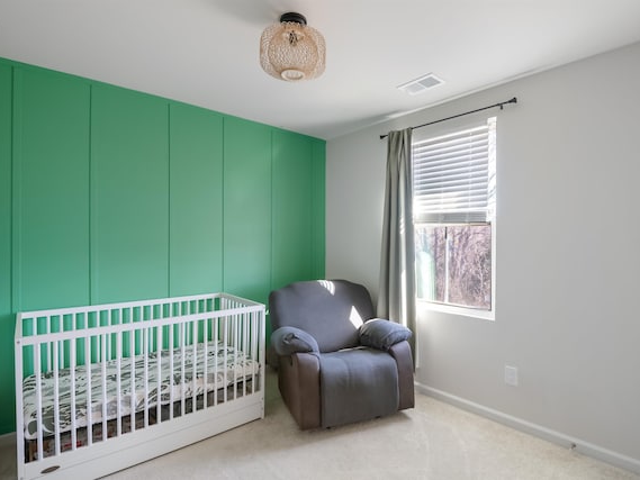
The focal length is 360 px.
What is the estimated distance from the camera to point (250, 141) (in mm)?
3508

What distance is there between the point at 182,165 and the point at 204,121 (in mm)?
453

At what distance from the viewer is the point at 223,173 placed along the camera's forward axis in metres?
3.33

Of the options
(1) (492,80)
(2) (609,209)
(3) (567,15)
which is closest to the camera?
(3) (567,15)

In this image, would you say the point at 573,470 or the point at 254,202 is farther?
the point at 254,202

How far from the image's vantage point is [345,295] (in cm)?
329

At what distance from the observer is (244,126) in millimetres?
3461

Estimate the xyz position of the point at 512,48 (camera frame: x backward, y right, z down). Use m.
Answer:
(-2.05, 1.14, -1.13)

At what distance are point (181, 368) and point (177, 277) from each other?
849 millimetres

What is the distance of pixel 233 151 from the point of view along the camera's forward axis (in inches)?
134

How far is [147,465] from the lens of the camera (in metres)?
2.10

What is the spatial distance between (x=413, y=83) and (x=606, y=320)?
6.50 ft

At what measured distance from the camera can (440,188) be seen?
118 inches

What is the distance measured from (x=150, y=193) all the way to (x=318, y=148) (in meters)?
1.91

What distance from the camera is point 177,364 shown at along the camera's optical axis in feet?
8.48

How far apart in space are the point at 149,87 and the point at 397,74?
185 centimetres

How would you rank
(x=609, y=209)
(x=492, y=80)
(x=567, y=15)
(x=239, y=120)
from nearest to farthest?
(x=567, y=15), (x=609, y=209), (x=492, y=80), (x=239, y=120)

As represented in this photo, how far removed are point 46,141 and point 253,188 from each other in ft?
5.25

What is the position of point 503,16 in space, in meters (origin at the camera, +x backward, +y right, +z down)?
(-1.75, 0.92, -1.12)

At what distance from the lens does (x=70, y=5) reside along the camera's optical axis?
179 cm

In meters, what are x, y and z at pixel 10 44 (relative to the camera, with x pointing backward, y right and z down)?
(-2.16, -1.80, -1.14)

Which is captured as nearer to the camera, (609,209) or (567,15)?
(567,15)

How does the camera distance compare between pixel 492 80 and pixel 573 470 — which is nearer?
pixel 573 470
